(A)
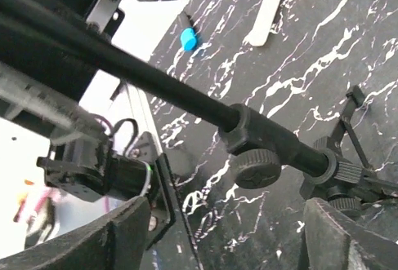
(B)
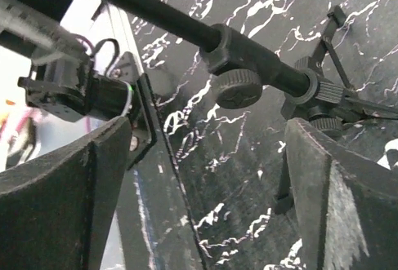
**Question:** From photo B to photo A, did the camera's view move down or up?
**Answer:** Up

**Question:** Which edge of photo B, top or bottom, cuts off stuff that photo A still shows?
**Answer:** Top

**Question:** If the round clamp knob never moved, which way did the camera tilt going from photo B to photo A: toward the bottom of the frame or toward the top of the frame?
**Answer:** Toward the top of the frame

